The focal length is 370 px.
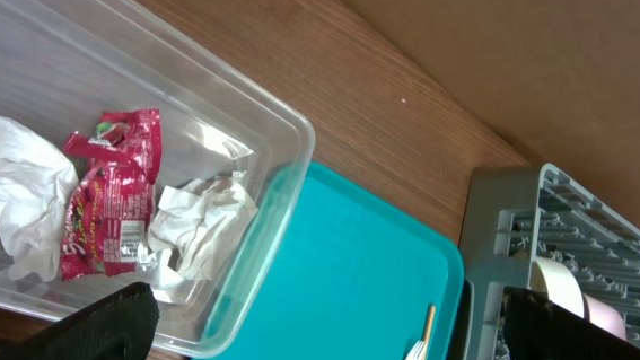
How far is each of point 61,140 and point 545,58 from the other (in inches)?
19.69

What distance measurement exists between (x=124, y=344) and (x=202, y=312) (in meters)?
0.270

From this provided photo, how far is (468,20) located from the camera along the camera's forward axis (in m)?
0.411

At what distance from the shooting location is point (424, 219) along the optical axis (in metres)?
0.490

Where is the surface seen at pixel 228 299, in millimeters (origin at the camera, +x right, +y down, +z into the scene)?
(-80, 105, 326)

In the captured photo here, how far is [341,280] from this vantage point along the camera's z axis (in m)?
0.414

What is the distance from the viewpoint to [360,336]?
417mm

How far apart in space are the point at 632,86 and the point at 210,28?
18.74 inches

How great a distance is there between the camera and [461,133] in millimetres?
545

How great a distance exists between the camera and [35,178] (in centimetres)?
25.7

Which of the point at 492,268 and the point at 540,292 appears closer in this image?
the point at 540,292

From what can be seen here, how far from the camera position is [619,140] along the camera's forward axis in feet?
1.623

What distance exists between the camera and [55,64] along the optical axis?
0.301 meters

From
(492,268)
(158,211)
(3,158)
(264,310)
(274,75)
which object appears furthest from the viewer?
(492,268)

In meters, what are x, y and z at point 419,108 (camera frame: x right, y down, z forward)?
(0.139, -0.099, 0.506)

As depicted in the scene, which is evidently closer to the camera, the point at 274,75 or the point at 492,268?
the point at 274,75

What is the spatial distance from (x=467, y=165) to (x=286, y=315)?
34.7 centimetres

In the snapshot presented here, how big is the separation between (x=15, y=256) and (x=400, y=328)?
38.1cm

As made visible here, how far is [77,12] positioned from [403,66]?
0.373 m

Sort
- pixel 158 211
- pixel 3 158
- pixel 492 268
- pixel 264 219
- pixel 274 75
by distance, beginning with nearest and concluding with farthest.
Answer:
1. pixel 3 158
2. pixel 158 211
3. pixel 264 219
4. pixel 274 75
5. pixel 492 268

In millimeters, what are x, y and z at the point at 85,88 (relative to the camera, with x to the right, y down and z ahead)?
(-197, -77, 310)

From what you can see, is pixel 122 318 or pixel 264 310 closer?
pixel 122 318

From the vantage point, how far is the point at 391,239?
0.455 m
